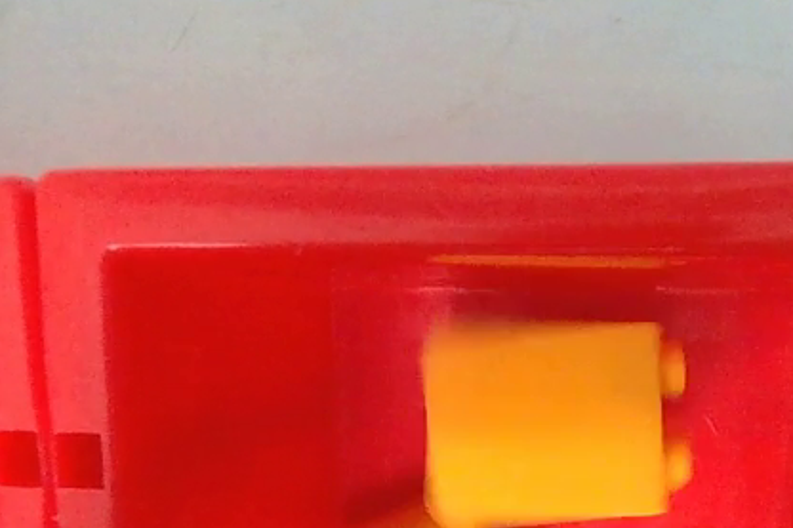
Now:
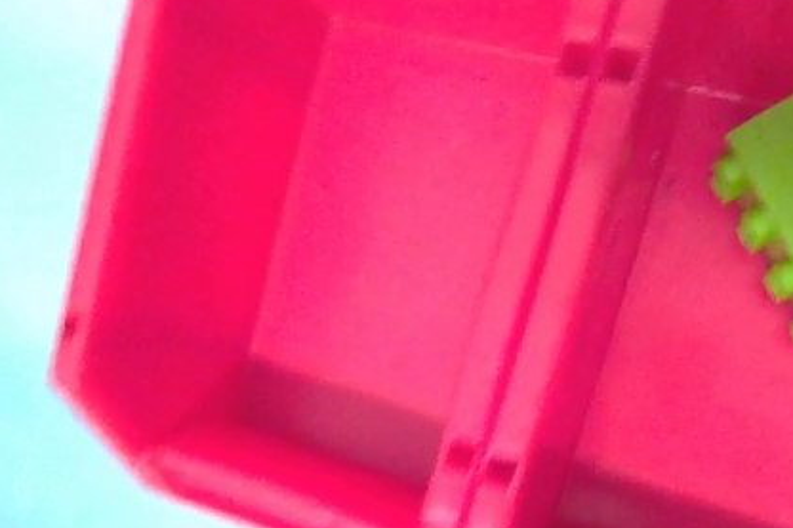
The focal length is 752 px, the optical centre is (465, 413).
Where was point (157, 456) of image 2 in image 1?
out of view
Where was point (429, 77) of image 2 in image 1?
out of view
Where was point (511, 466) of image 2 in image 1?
out of view
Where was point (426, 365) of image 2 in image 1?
out of view
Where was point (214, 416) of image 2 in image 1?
out of view
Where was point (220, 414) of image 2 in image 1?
out of view
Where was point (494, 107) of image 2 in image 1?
out of view
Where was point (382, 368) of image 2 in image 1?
out of view
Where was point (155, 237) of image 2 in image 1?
out of view
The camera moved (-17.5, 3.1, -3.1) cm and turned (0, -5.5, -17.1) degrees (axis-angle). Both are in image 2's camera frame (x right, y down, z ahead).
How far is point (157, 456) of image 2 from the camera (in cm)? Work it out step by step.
Match in image 1: out of view, so can't triangulate
Estimated depth ≈ 23.3 cm
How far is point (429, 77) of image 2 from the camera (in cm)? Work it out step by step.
Match in image 1: out of view, so can't triangulate
Estimated depth ≈ 24.5 cm
